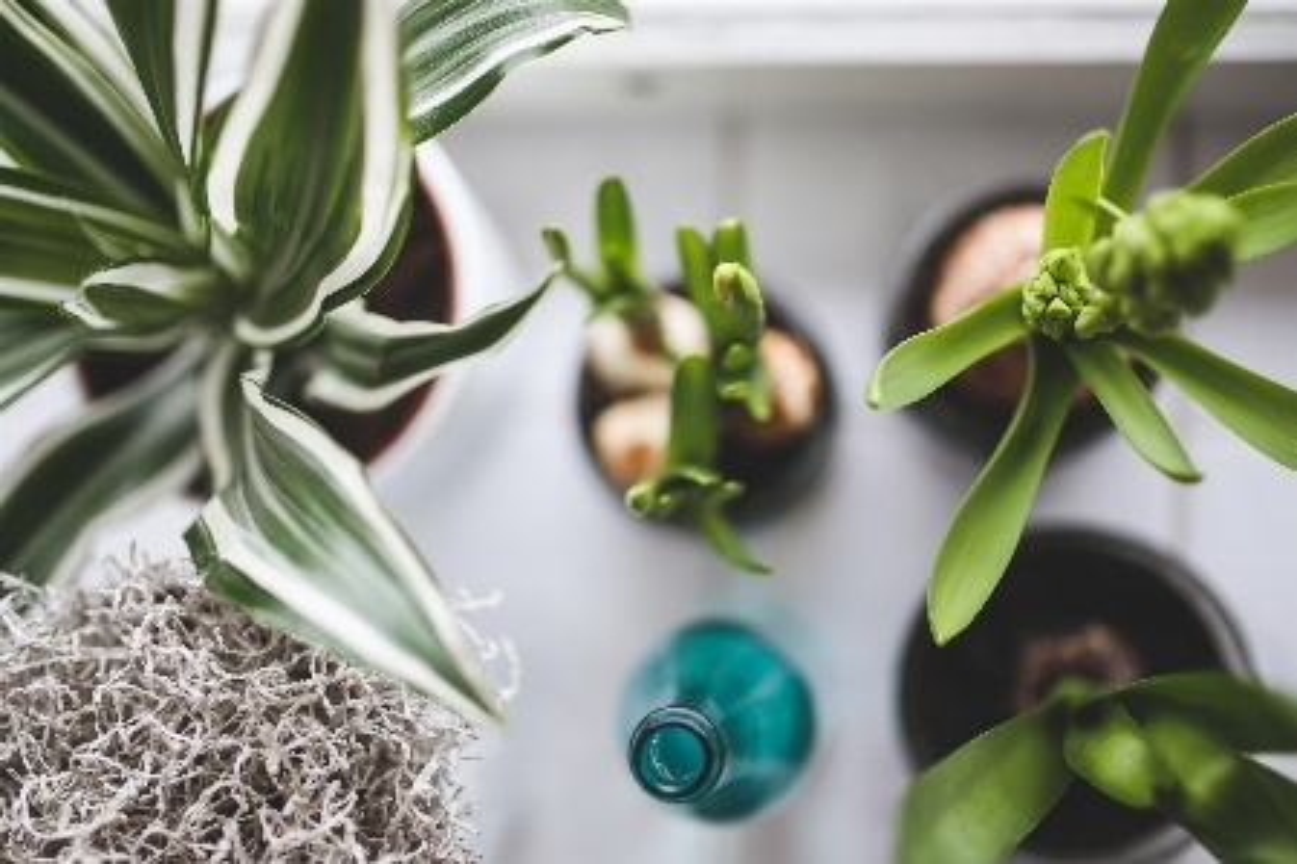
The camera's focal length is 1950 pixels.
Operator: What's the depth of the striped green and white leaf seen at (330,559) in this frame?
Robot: 572 mm
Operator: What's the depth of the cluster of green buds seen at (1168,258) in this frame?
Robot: 498 mm
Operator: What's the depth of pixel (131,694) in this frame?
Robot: 625 mm
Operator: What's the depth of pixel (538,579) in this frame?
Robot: 772 mm
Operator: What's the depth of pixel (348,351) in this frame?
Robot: 647 mm
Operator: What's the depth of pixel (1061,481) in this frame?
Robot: 758 mm
